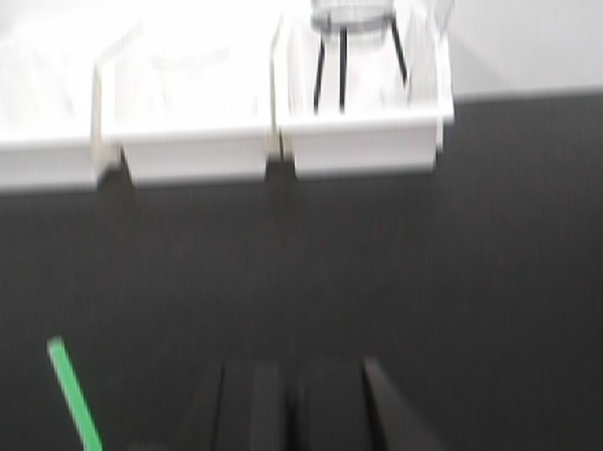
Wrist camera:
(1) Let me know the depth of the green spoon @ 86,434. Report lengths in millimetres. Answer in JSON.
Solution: {"answer_mm": 250}
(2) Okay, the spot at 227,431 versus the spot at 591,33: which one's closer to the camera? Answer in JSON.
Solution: {"answer": "spot at 227,431"}
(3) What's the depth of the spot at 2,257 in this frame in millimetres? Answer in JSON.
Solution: {"answer_mm": 533}
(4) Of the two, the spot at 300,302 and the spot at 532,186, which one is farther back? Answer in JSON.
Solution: {"answer": "spot at 532,186"}
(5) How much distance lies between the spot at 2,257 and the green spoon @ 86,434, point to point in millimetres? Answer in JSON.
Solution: {"answer_mm": 327}
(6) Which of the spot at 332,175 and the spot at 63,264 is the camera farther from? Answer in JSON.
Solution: {"answer": "spot at 332,175"}
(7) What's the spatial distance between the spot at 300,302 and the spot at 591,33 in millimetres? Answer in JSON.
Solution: {"answer_mm": 538}
